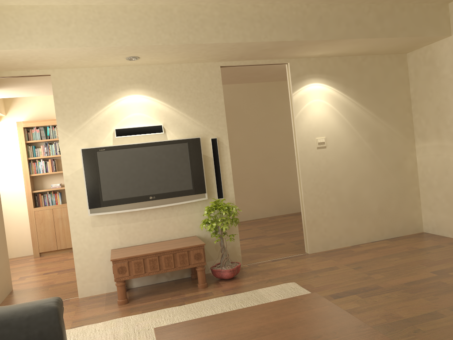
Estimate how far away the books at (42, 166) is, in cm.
724.1
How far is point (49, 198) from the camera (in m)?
7.301
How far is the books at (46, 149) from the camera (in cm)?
726.5
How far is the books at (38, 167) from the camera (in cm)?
722.5
